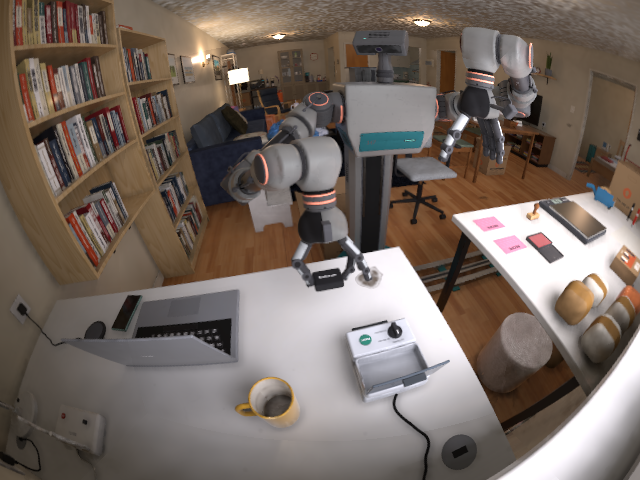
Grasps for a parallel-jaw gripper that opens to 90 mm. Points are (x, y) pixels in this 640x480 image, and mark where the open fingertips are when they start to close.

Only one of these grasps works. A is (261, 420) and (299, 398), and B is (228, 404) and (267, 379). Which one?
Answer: A

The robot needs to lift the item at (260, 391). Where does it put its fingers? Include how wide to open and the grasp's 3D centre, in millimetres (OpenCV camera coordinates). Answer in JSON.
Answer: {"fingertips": [[263, 423], [299, 398]], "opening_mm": 90, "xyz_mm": [-76, 338, 426]}

